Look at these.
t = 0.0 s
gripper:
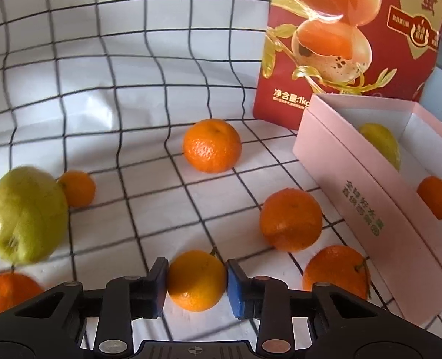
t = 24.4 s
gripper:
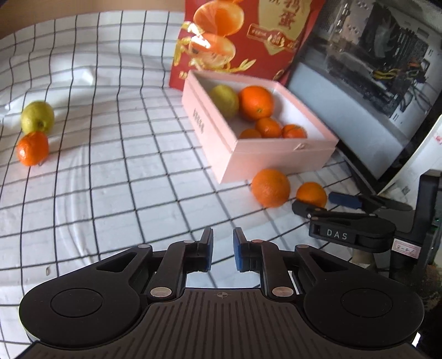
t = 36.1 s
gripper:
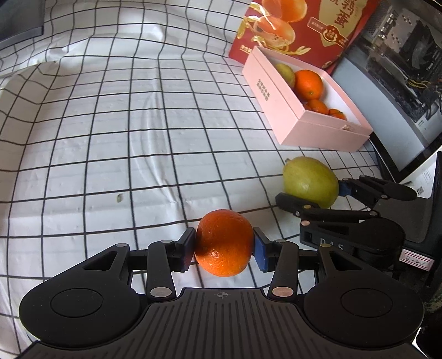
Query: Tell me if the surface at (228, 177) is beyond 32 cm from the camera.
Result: No.
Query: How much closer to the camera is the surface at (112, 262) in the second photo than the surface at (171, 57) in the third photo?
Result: 26.1 cm.
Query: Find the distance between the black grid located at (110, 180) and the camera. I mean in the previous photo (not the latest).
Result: About 21.3 cm.
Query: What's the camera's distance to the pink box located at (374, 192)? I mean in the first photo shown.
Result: About 17.7 cm.
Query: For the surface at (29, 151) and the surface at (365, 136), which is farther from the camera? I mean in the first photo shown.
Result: The surface at (365, 136).
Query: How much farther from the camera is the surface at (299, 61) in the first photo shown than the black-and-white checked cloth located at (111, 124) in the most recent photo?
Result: 4.1 cm.
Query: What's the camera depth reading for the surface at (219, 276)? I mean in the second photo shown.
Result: About 17.8 cm.
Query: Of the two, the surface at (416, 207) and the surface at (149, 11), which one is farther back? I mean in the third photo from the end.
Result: The surface at (149, 11).
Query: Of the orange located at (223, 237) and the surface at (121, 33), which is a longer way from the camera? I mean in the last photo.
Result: The surface at (121, 33).
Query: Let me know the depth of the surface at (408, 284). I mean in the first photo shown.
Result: About 14.9 cm.
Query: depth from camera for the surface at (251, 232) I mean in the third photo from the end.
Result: About 19.4 cm.
